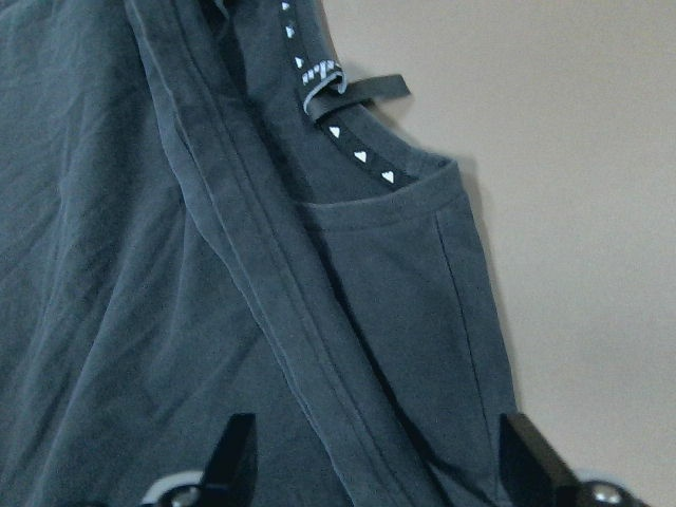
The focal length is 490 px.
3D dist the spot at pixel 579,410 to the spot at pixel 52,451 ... 28 cm
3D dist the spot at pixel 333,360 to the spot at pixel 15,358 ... 20 cm
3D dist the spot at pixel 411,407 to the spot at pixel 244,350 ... 10 cm
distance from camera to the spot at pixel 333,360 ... 25 cm
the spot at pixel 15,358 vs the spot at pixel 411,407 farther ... The spot at pixel 15,358
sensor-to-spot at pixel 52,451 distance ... 27 cm
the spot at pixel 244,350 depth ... 27 cm
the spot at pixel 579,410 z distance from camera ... 23 cm
